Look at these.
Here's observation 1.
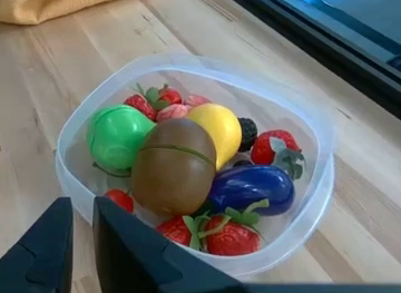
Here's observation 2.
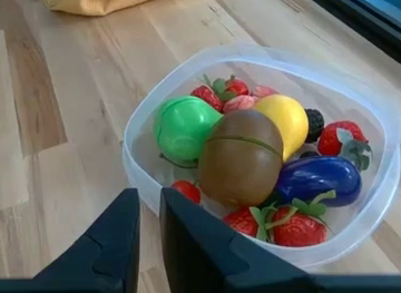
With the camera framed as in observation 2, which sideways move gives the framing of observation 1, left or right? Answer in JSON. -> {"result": "right"}
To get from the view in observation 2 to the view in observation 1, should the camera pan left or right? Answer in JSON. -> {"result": "right"}
